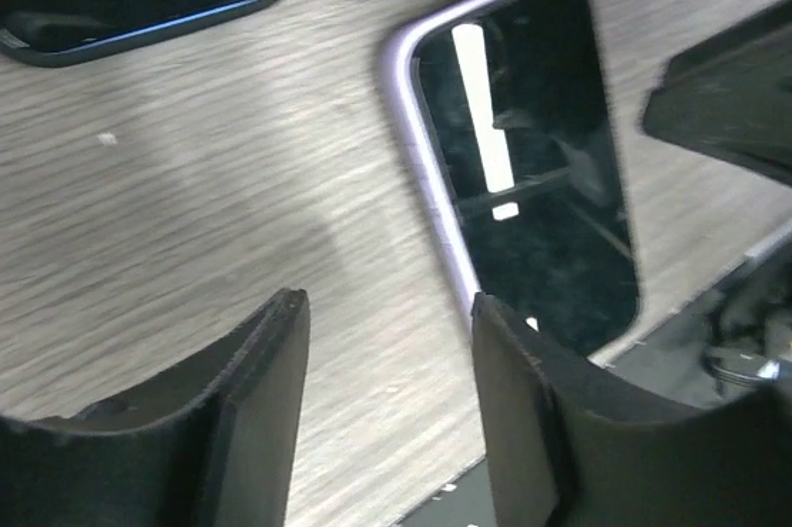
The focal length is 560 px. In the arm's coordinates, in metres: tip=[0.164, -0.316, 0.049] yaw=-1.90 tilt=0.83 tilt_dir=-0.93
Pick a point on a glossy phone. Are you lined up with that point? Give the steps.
Glossy phone: pixel (493, 79)
Going straight down, the gripper lands at: (331, 274)
Gap right in the picture ≈ 0.052 m
Gap up in the picture ≈ 0.062 m
Picture right, in the arm's axes = (cos(yaw), sin(yaw)) = (cos(-1.90), sin(-1.90)) = (-0.323, -0.946)
Picture up, in the arm's axes = (-sin(yaw), cos(yaw)) = (0.946, -0.323)
Move = gap right × picture right + gap up × picture up = 0.052 × (-0.323, -0.946) + 0.062 × (0.946, -0.323) = (0.042, -0.069) m
New position = tip + move = (0.164, -0.316) + (0.042, -0.069) = (0.206, -0.385) m
Length of the move = √(0.042² + (-0.069)²) = 0.081 m
Lined up (within 0.02 m)? 0.081 ≥ 0.02, so no
